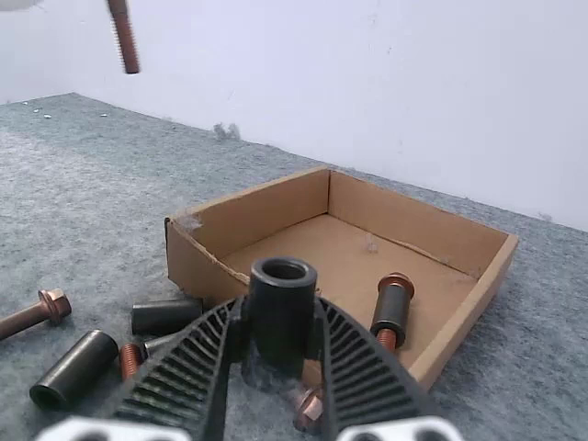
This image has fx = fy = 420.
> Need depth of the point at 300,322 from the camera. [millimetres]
117 millimetres
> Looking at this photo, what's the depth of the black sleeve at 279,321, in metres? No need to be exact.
0.11 metres
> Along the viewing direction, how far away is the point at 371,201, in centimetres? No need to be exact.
37 centimetres
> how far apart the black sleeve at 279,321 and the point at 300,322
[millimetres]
6 millimetres
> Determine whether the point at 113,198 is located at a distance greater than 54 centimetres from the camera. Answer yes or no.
no
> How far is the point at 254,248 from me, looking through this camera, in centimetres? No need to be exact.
34 centimetres
